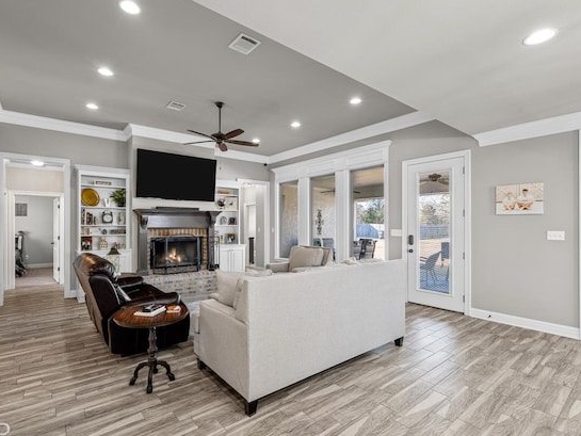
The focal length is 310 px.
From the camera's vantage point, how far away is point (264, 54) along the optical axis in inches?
128

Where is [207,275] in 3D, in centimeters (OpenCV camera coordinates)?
(-169, 117, 628)

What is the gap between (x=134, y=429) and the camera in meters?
2.00

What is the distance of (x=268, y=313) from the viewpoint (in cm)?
225

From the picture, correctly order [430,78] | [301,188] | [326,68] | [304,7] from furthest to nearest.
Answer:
[301,188] > [326,68] > [430,78] > [304,7]

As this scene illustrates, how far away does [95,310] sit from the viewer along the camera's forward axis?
3350 millimetres

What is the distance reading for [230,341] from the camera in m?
2.34

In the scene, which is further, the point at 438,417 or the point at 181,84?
the point at 181,84

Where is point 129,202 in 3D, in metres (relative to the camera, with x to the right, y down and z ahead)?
(-3.09, -0.31, 5.89)

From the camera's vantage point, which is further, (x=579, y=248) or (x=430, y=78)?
(x=579, y=248)

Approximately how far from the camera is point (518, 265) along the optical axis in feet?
13.8

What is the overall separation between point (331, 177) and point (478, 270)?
131 inches

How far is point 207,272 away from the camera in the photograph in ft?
21.5

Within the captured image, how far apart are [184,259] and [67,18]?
4765mm

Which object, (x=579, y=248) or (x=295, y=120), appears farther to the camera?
(x=295, y=120)

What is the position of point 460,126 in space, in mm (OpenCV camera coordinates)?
(2125, -1153, 4054)

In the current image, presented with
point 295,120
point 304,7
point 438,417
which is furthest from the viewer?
point 295,120

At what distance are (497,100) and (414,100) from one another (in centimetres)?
89

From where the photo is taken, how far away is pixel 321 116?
519 centimetres

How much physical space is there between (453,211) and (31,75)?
5.93 metres

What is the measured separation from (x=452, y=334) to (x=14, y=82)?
635 cm

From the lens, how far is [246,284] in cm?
217

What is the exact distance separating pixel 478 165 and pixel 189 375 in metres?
4.50
